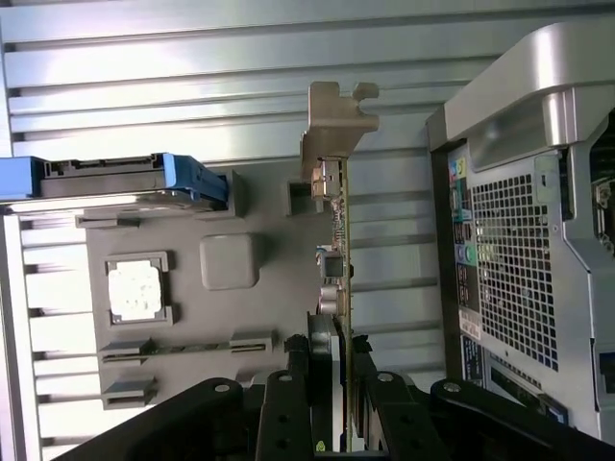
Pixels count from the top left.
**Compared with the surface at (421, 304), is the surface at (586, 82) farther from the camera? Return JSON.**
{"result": false}

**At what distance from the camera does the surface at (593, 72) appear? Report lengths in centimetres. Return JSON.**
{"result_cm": 17.5}

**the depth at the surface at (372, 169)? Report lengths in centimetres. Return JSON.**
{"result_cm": 34.4}

